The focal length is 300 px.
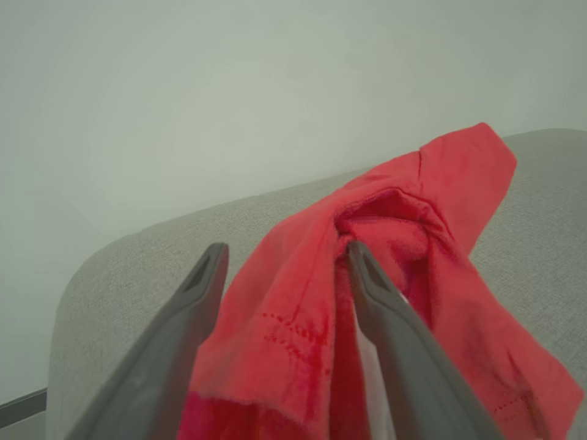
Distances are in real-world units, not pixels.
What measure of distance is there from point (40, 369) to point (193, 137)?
0.463m

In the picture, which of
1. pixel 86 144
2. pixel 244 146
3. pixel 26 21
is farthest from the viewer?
pixel 244 146

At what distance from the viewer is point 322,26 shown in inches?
14.12

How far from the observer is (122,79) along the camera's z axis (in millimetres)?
310

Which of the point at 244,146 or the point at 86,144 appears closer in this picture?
the point at 86,144

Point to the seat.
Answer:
[579, 244]

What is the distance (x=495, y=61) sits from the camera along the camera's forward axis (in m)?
0.492

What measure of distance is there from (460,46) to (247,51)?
1.055 ft

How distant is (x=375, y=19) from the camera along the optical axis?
1.241ft

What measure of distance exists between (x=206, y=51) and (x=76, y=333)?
11.44 inches

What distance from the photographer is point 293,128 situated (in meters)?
0.415

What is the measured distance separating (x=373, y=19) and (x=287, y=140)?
17.7 cm

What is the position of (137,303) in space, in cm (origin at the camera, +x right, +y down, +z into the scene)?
(-11.3, 6.1, 21.5)

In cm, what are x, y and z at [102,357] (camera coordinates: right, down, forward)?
(-12.2, 8.8, 18.5)

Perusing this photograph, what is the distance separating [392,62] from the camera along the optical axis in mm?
420

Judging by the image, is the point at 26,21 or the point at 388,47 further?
the point at 388,47

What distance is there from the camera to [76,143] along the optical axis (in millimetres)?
323

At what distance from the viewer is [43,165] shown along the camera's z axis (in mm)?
322
